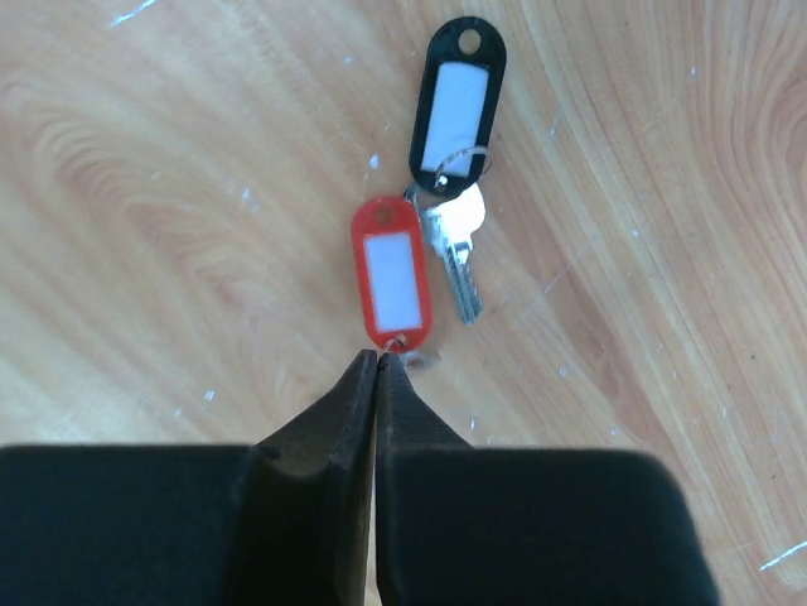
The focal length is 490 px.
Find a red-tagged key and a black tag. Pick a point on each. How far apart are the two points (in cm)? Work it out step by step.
Red-tagged key: pixel (385, 230), depth ~ 14.5 cm
Black tag: pixel (469, 72), depth ~ 13.5 cm
Offset across the image ~ 4.8 cm
Depth offset = 14.5 - 13.5 = 1.0 cm
Distance = sqrt(offset across the image**2 + depth offset**2) = sqrt(4.8**2 + 1.0**2) = 4.9 cm
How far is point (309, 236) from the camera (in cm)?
15.5
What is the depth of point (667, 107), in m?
0.146
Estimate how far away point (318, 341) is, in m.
0.172
